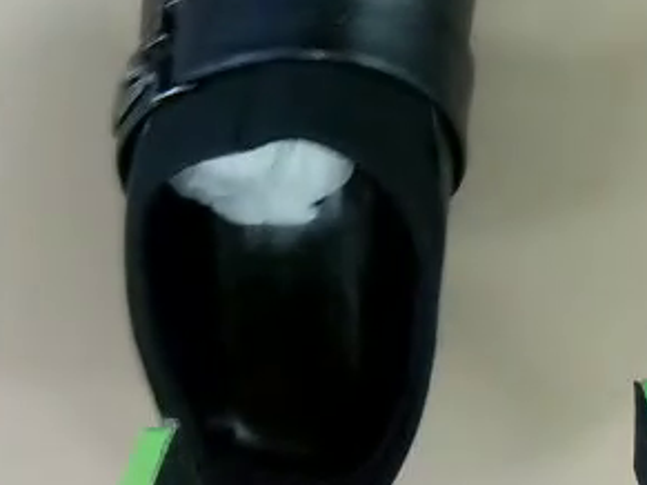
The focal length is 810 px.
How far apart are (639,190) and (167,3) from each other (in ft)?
0.52

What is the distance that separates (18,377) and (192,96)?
0.17 m

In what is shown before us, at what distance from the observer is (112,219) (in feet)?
0.84

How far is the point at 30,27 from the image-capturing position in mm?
236

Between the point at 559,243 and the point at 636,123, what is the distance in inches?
1.81

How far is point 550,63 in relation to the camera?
0.23m

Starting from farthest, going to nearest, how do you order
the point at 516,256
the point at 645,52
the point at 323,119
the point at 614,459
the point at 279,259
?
the point at 614,459, the point at 516,256, the point at 645,52, the point at 279,259, the point at 323,119

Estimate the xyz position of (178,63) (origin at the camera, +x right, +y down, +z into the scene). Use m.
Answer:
(-0.030, -0.036, 0.161)

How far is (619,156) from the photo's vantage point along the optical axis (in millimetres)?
239

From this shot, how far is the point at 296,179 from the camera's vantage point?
179 millimetres

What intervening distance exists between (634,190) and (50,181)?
18.9 centimetres

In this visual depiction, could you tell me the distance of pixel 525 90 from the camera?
0.23 meters

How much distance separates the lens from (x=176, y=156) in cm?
15.5

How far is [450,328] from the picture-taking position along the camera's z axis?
0.27 meters

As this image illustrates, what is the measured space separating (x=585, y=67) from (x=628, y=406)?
0.12 m

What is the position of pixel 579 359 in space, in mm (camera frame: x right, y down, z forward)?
(87, 41, 267)

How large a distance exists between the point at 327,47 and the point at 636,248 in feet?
0.48

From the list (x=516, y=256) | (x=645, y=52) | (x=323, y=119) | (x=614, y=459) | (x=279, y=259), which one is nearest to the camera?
(x=323, y=119)

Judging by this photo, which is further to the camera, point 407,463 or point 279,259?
point 407,463

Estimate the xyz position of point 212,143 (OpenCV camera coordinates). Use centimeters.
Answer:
(-2.1, -1.8, 15.1)

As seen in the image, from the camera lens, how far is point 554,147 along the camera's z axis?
0.787ft

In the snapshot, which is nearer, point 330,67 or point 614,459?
point 330,67

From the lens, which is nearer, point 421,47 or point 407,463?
point 421,47
